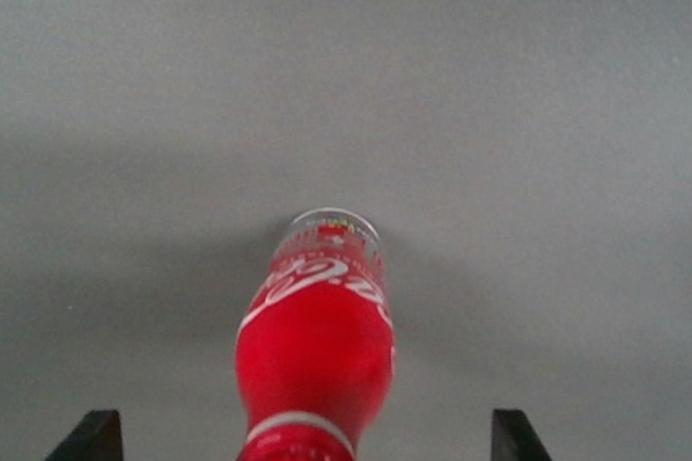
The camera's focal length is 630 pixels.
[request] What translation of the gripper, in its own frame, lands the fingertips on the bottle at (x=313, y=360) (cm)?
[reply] right by 0.3 cm, up by 0.9 cm, forward by 1.6 cm
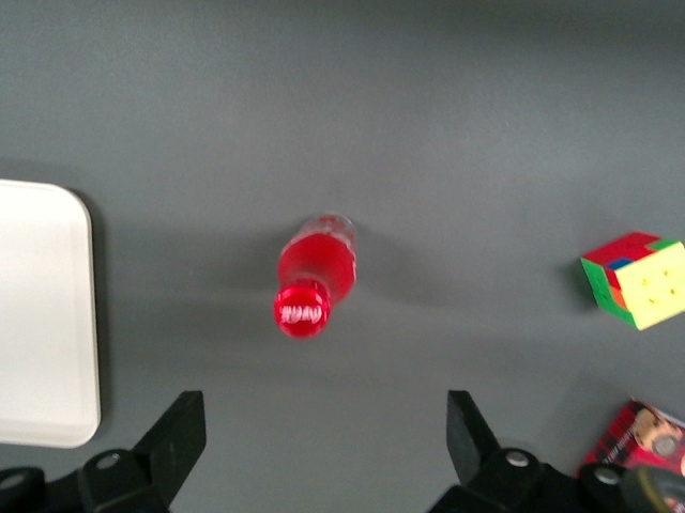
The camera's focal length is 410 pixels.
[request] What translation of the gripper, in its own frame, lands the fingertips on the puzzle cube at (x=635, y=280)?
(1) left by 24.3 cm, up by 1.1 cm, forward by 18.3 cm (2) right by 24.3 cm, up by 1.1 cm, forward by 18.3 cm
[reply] 2
